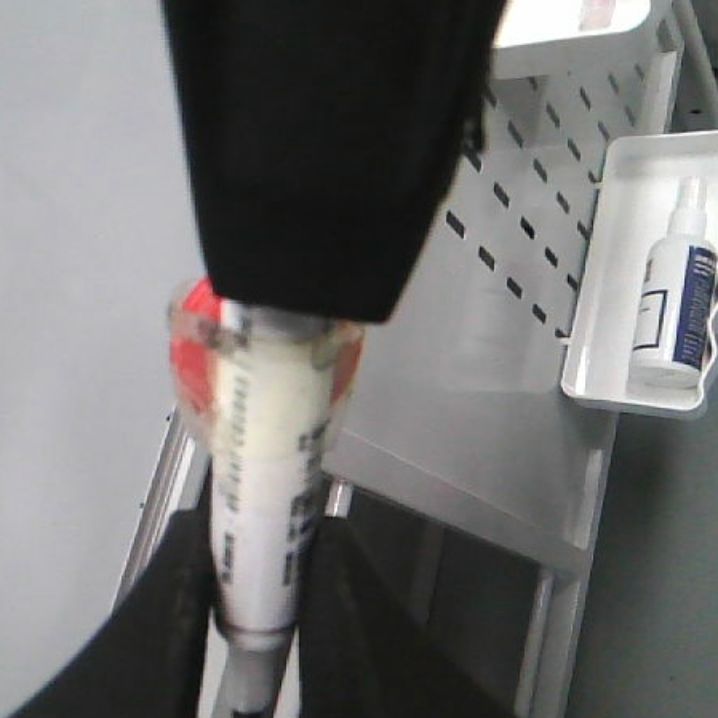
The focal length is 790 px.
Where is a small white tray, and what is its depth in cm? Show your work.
Position in the image: (646, 165)
Edge pixels: (633, 411), (677, 135)
Size in pixels = √((677 - 633)² + (411 - 135)²) = 279 px
True size ≈ 19.3 cm
Distance from the camera = focal length × true size / size in pixels = 790 × 19.3 / 279 = 54.6 cm
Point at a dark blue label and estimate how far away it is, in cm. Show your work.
Position in the image: (699, 277)
Edge pixels: (687, 363), (705, 248)
Size in pixels = √((705 - 687)² + (363 - 248)²) = 116 px
True size ≈ 7.5 cm
Distance from the camera = focal length × true size / size in pixels = 790 × 7.5 / 116 = 51.1 cm
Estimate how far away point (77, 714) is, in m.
0.067
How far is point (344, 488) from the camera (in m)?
0.335
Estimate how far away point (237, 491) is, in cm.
10.6
